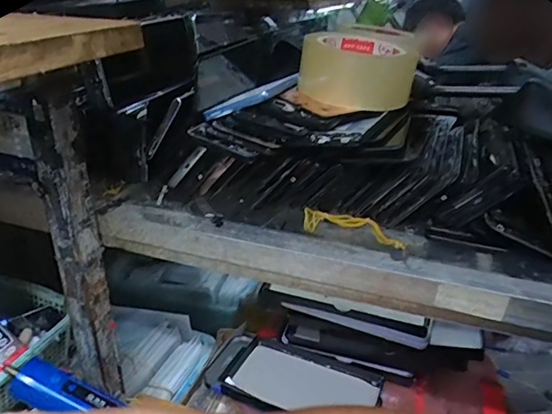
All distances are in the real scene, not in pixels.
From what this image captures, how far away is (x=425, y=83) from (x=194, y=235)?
0.863 feet

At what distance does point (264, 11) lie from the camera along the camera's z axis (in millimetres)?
540

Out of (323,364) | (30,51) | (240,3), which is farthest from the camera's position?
(323,364)

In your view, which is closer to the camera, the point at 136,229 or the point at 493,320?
the point at 493,320

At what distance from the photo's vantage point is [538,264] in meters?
0.358

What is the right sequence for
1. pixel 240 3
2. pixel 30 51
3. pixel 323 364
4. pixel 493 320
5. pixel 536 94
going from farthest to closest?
pixel 323 364, pixel 240 3, pixel 536 94, pixel 493 320, pixel 30 51

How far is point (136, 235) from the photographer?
0.429 metres

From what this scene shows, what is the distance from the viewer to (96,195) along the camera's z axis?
0.457m

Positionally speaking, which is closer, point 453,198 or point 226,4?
point 453,198

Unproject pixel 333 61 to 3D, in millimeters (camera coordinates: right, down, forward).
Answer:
(51, -131, 415)

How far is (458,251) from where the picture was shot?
1.265 ft

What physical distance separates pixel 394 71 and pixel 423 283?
0.187m

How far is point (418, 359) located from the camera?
1.790 feet

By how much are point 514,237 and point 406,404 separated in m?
0.277

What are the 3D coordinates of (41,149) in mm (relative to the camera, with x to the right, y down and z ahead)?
(-191, -46, 377)

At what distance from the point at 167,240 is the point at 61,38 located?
198 millimetres

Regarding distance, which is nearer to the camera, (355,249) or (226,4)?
(355,249)

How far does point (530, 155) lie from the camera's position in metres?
0.371

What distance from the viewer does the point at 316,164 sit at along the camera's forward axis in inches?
16.11

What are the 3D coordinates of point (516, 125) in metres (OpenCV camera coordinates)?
(0.211, -0.072, 0.407)

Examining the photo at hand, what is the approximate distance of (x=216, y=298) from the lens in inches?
31.91

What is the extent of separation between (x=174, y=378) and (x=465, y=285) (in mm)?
462

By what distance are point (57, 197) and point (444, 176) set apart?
12.88 inches
